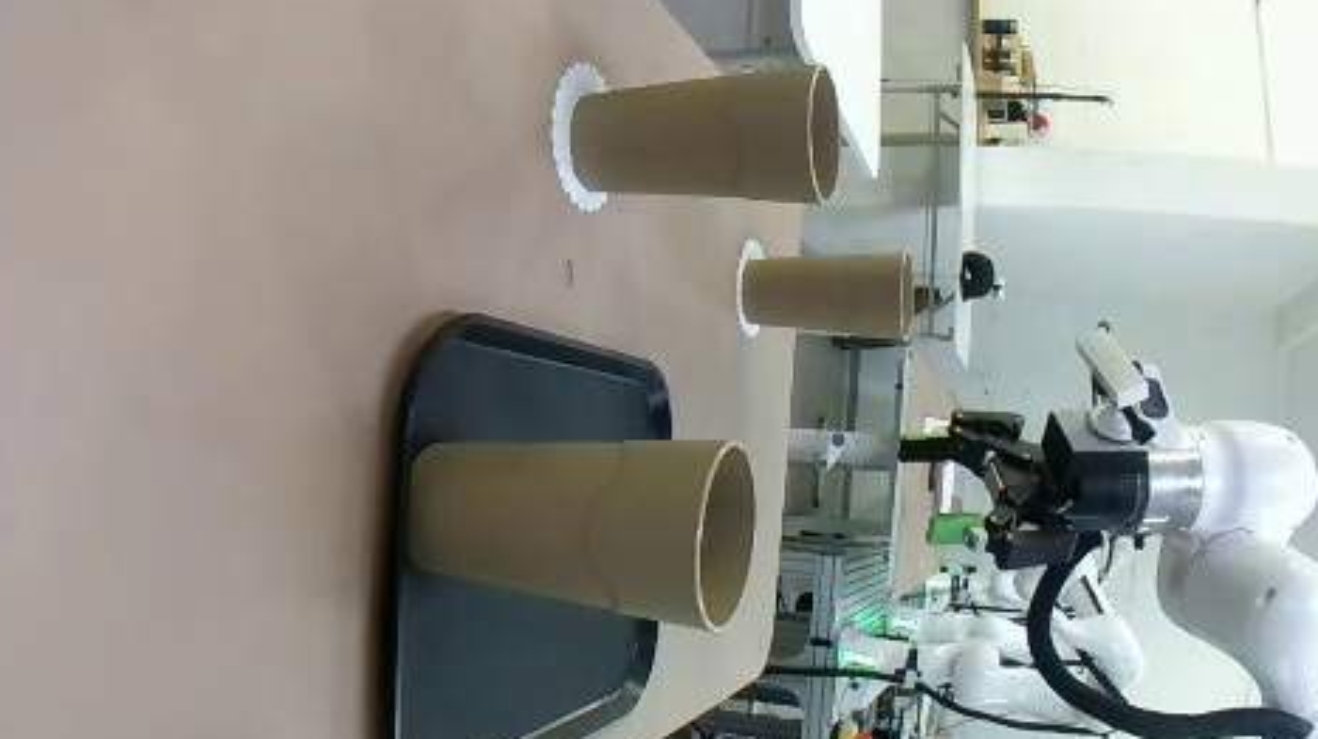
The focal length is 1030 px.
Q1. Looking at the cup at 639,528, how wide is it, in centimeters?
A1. 7.1 centimeters.

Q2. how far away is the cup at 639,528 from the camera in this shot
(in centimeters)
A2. 42.7 centimeters.

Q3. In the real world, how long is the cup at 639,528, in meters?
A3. 0.167 meters.

